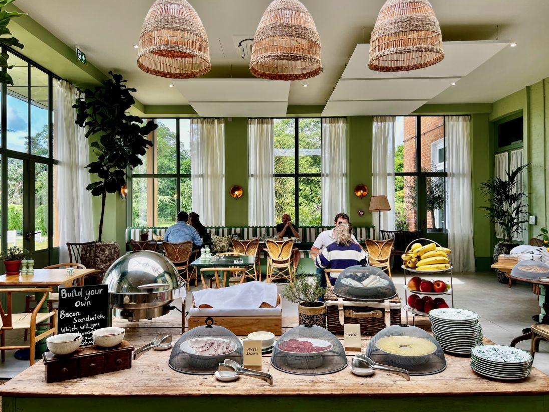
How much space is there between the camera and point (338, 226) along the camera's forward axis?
16.8 ft

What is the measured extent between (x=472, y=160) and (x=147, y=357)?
9981 millimetres

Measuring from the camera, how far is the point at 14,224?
5725mm

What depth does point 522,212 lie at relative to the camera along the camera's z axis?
8.51 m

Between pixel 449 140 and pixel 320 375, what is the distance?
31.9ft

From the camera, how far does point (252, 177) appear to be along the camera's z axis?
33.3ft

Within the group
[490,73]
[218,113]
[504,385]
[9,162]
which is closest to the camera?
[504,385]

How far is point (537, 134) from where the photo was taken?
799cm

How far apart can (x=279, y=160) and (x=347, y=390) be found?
29.6ft

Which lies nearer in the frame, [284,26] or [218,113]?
[284,26]

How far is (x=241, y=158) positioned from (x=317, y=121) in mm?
2248

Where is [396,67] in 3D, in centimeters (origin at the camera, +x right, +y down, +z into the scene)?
(83, -94, 265)

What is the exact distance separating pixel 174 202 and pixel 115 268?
27.8 feet

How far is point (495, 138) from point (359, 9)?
21.9 feet

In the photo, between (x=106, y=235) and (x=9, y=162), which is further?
(x=106, y=235)

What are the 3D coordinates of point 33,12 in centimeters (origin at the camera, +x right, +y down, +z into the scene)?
(-313, -252, 506)

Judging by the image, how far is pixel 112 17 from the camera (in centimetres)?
529

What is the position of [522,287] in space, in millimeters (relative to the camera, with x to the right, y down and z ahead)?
(5010, 1651, 7866)

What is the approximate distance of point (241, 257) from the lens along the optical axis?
6.36 meters

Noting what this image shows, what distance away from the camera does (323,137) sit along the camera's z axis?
10.2 m

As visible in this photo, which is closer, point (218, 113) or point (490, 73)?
point (490, 73)

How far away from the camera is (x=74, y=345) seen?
5.47 ft

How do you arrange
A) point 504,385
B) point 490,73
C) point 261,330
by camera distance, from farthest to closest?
point 490,73 > point 261,330 > point 504,385
